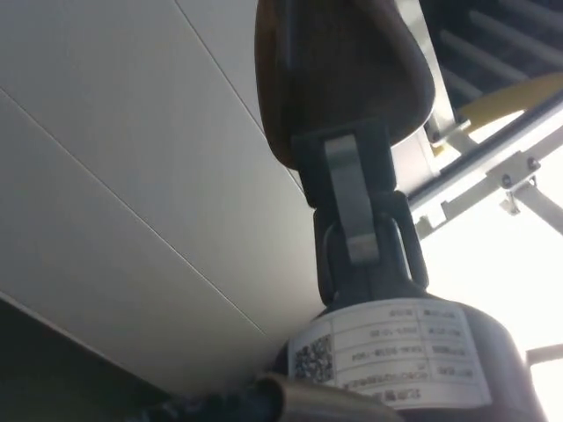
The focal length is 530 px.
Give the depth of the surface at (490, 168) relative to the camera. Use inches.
59.7 inches
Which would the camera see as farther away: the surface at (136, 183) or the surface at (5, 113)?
the surface at (136, 183)
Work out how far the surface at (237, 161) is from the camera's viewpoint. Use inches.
46.3 inches
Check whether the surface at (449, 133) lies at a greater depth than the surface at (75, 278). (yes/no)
yes
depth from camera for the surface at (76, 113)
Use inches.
39.8 inches
